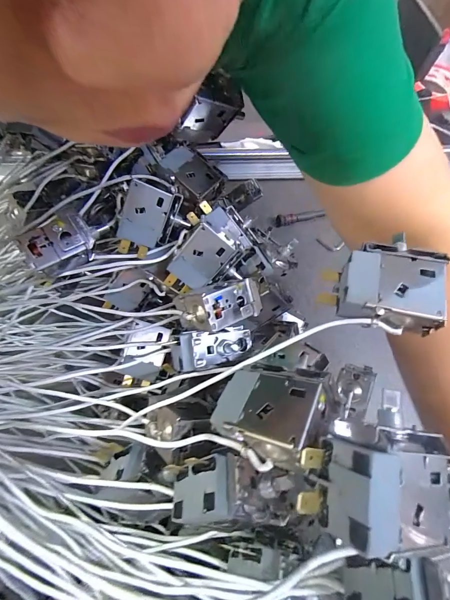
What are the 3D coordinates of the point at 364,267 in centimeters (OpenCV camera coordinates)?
(6.7, -1.6, 14.1)

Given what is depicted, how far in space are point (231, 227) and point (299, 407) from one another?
6.08 inches

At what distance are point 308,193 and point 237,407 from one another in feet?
1.230

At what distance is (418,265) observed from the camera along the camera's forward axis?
13.7 cm

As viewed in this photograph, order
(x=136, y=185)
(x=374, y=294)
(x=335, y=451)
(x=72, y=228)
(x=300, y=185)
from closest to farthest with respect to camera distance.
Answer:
(x=335, y=451) → (x=374, y=294) → (x=72, y=228) → (x=136, y=185) → (x=300, y=185)

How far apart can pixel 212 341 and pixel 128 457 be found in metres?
0.083

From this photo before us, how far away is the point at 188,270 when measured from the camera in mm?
207

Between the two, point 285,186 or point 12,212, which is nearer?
point 12,212

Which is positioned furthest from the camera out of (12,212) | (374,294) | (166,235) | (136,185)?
(12,212)

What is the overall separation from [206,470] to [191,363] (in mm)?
62

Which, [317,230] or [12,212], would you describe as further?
[317,230]

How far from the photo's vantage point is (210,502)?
121 millimetres

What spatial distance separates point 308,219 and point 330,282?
9.8 cm

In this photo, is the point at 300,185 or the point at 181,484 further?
the point at 300,185

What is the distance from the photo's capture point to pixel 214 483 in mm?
126

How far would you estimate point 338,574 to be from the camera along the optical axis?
12.5 centimetres

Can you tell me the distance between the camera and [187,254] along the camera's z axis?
202mm

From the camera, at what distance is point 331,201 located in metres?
0.221

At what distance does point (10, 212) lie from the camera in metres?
0.256

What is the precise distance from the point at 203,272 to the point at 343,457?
0.143 meters

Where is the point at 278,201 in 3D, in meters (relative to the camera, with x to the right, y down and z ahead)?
(0.079, -0.145, 0.429)

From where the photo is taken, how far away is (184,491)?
0.438 ft

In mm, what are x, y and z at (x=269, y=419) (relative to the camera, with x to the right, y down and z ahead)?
(18, 48, 117)
